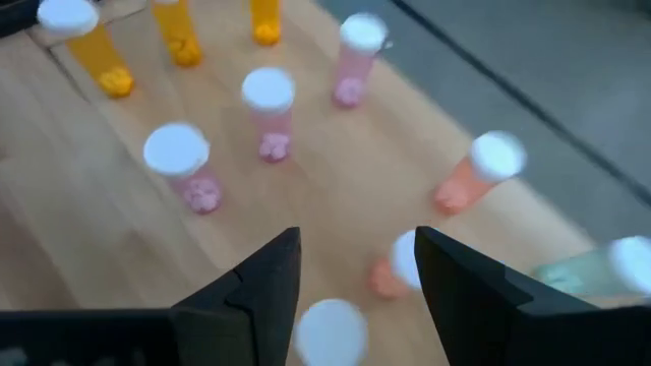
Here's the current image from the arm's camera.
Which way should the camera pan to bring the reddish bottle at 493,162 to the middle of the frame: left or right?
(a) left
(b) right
(b) right
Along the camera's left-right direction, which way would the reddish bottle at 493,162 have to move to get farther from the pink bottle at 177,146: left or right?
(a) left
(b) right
(b) right
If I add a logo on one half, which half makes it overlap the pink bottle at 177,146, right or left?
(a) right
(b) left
(b) left
